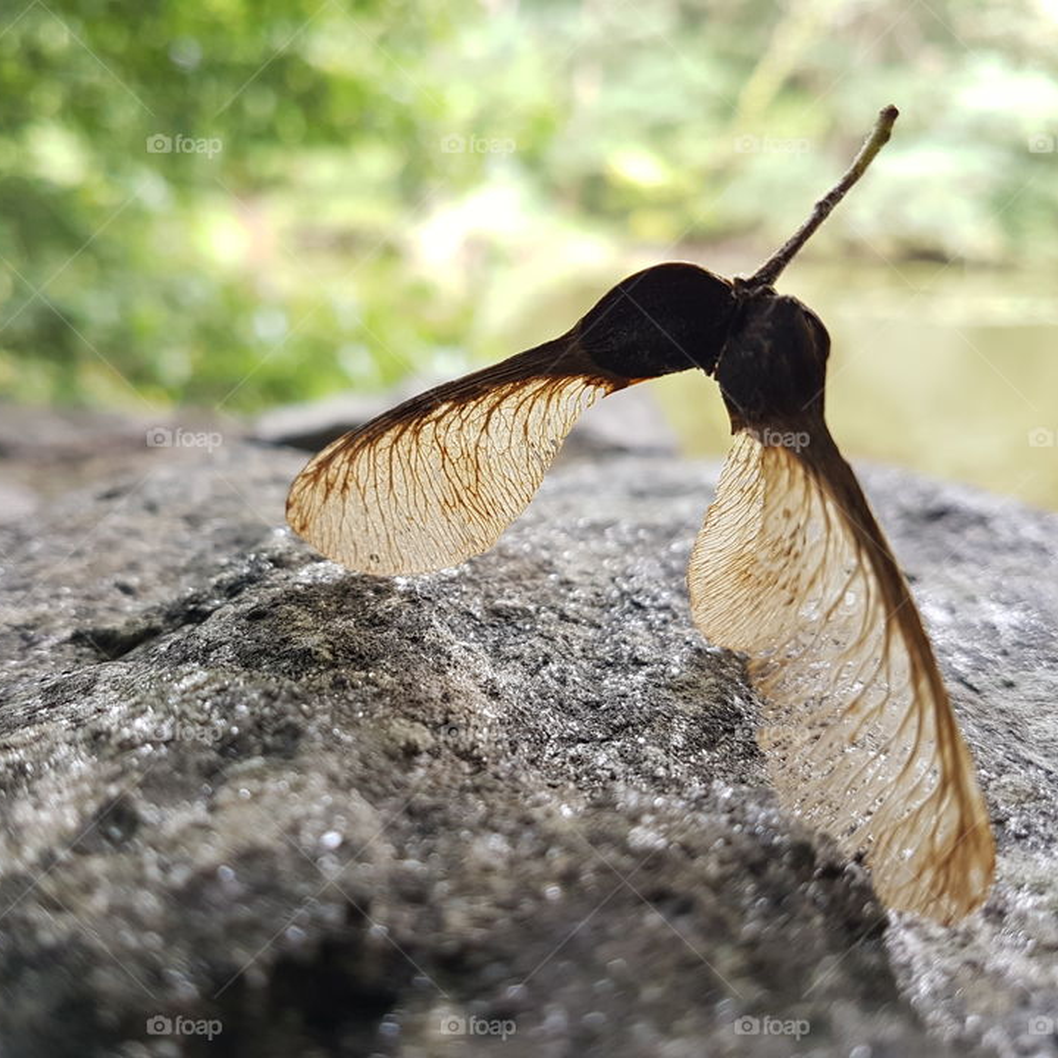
Input: Judging from the image, how far is the translucent wing at <839, 669> from the brown stem at <828, 202>? [centimeters] Just the number.
Output: 2.7
Input: Guess how far the brown stem is from the lens. [centimeters] Just the number.
Output: 7.9
Input: If I drew a straight line from point <747, 870> to the maple seed at <741, 560>, how long would it be? [centimeters] Just the number.
Output: 2.0
Input: What's the z-distance of the translucent wing at <839, 669> from the camera? [centimeters] Just the number.
Output: 7.5
Input: What's the z-distance of the maple seed from the camera? [centimeters] Just the number.
Output: 8.4
Input: Need depth of point <691, 841> from the camera. [centimeters] Just the number.
Output: 7.4
Input: Judging from the image, how far is point <388, 688> from point <231, 850>? [centimeters] Just the number.
Output: 1.6
Input: Is the gap between the camera and point <231, 850> smaller than 9.1 centimeters? (Y/N)
Output: Y
